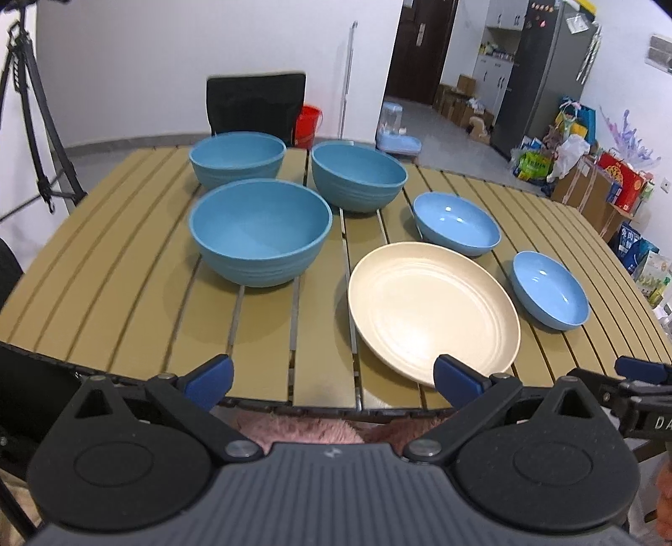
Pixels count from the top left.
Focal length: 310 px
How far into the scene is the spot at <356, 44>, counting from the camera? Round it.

around 136 centimeters

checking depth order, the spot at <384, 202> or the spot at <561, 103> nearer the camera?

the spot at <384, 202>

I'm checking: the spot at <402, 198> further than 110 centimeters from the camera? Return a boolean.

false

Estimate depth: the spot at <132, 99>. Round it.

around 144 centimeters

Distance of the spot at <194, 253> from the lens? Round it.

around 36 centimeters

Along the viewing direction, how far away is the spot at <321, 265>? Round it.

around 37 centimeters

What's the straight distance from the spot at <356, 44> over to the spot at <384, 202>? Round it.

around 151 centimeters

